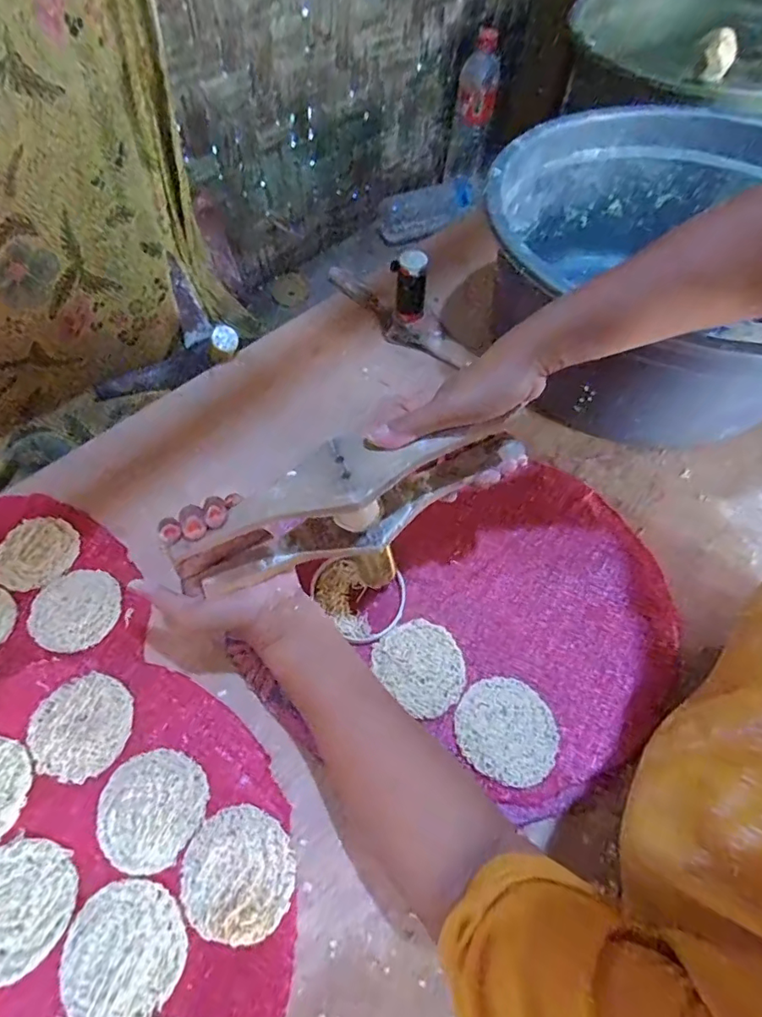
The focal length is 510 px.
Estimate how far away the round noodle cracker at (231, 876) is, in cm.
36.6
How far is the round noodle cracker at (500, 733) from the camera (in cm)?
41.5
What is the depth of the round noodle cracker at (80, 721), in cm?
41.7
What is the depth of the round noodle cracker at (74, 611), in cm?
47.7
